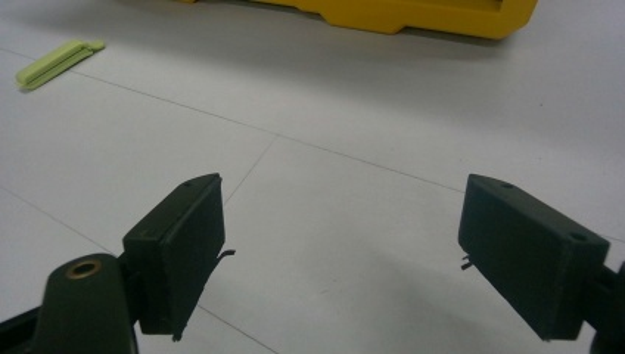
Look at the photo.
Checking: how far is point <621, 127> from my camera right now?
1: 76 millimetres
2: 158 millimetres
2

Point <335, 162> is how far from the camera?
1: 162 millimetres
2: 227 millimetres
1

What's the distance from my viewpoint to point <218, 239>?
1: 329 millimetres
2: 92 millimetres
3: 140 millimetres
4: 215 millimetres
2

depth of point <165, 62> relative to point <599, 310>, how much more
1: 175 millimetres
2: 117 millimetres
1

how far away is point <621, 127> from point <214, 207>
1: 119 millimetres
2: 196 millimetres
2

